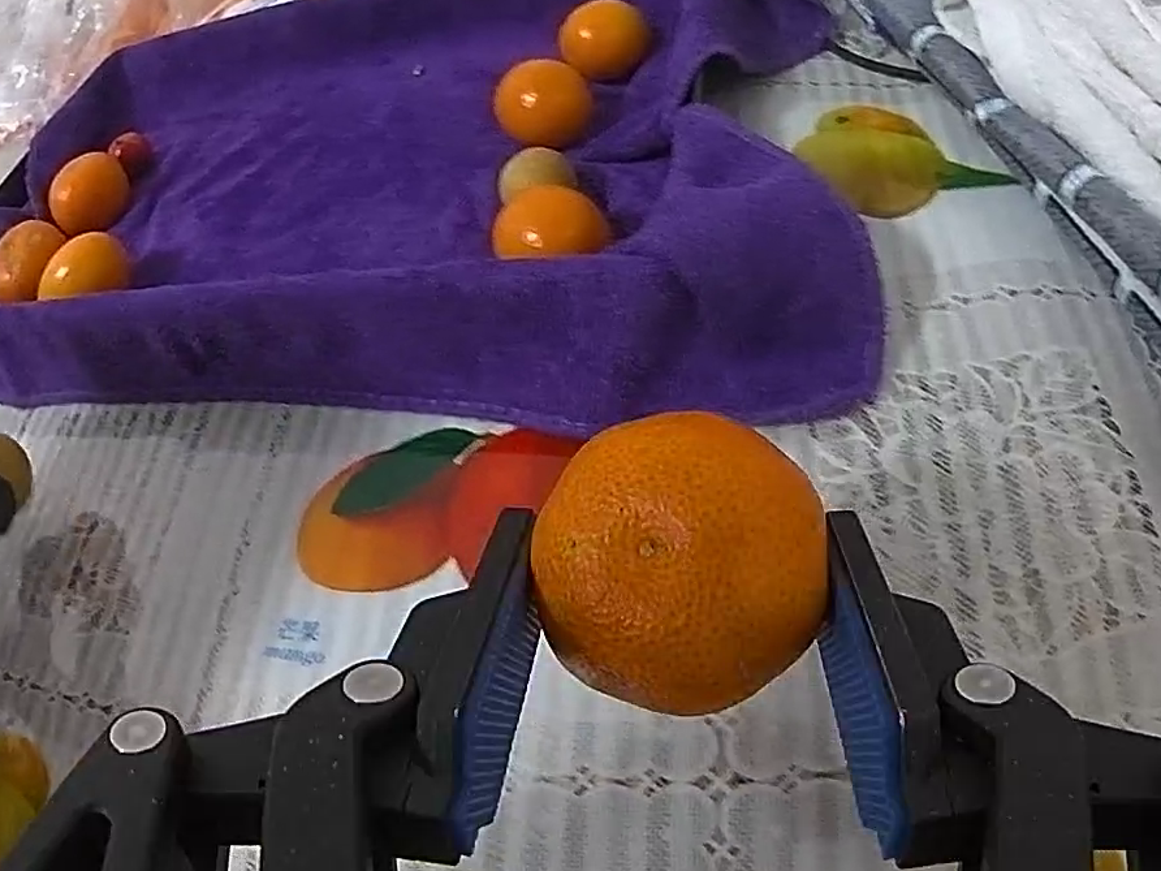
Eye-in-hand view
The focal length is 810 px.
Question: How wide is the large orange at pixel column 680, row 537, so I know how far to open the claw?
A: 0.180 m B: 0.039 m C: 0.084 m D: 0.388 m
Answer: B

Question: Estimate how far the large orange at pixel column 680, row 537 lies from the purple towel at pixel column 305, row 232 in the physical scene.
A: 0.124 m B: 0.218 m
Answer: B

